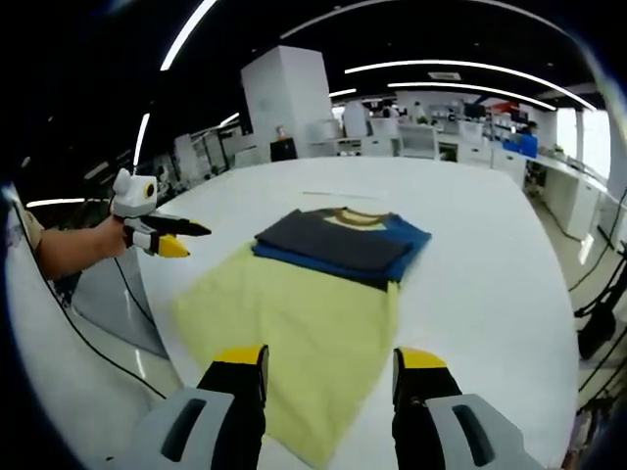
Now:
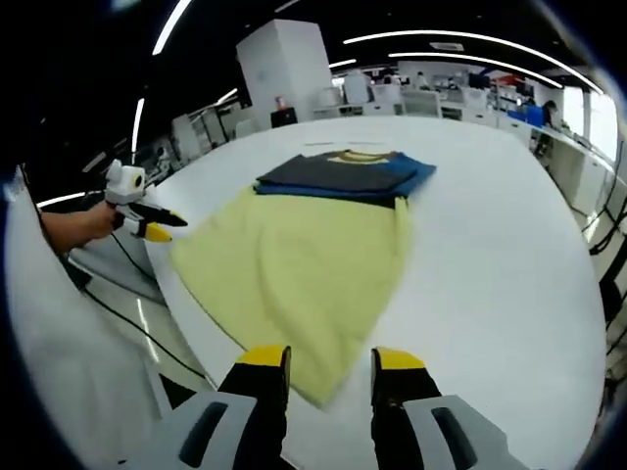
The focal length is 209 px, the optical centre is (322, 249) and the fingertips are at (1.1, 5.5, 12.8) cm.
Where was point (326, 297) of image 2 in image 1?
[320, 383]
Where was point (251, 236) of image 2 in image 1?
[249, 305]
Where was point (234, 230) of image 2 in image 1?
[233, 294]
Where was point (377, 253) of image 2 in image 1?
[367, 344]
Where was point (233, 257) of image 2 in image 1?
[234, 329]
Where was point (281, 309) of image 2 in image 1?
[280, 389]
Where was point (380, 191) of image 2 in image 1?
[374, 271]
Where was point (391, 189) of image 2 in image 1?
[385, 270]
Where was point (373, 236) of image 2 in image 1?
[364, 325]
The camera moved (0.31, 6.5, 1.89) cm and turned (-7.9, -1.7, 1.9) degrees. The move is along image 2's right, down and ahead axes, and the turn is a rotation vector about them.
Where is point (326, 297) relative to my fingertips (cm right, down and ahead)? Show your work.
Same point in image 1: (320, 383)
Lens distortion: too large to triangulate
Depth ≈ 16.7 cm
Right of the camera = (x - centre x) * depth / focal length = (326 - 322) * 16.7 / 209 = 0.3 cm
Down from the camera = (y - centre y) * depth / focal length = (297 - 249) * 16.7 / 209 = 3.8 cm
Offset = (right, down, depth) - fingertips = (0.3, 3.8, 16.7) - (1.1, 5.5, 12.8) = (-0.8, -1.7, 3.9) cm
If I closed now, would that point be between the fingertips? no
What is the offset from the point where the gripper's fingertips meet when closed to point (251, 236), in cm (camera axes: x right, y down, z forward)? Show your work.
Same point in image 1: (249, 305)
Lens distortion: too large to triangulate
Depth ≈ 26.2 cm
Right of the camera ≈ -9.4 cm
Down from the camera ≈ -1.7 cm
Offset = (right, down, depth) - fingertips = (-9.4, -1.7, 26.2) - (1.1, 5.5, 12.8) = (-10.5, -7.2, 13.4) cm
If I closed now, would that point be between the fingertips? no
